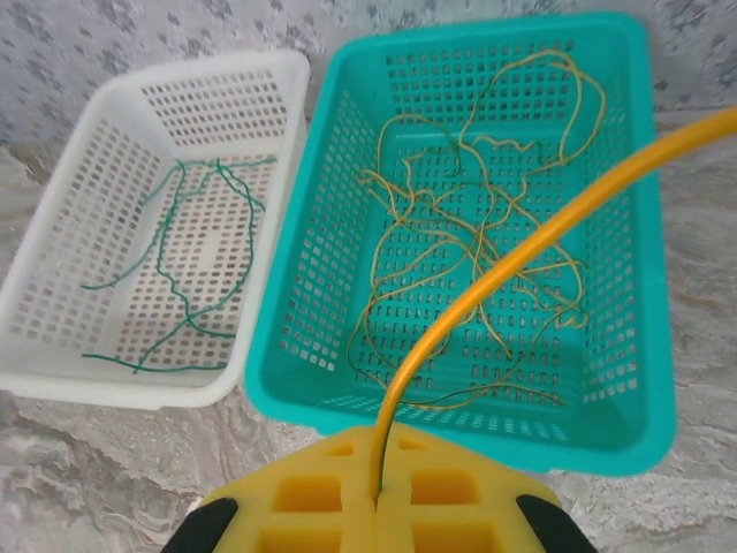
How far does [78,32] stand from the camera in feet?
1.589

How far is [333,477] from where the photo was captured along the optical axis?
0.071 meters

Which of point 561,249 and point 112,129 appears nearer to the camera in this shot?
point 561,249

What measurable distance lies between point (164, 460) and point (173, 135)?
0.372 meters

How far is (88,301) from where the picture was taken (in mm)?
463

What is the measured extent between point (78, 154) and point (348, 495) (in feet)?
1.733

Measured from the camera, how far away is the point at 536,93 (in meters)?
0.421

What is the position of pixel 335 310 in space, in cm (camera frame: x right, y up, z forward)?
(-3.0, -3.0, 39.9)

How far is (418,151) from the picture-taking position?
1.561 ft

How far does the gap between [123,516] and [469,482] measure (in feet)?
1.470

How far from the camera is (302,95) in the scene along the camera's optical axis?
16.20 inches

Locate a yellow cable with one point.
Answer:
(507, 271)

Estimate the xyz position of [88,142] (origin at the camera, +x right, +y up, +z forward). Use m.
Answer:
(-0.302, 0.144, 0.477)

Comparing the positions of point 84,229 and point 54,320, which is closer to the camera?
point 54,320

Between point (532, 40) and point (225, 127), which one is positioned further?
point (225, 127)

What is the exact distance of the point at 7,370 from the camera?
380 millimetres

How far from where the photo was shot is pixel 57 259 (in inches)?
17.32

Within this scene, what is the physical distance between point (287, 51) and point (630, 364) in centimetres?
40.3
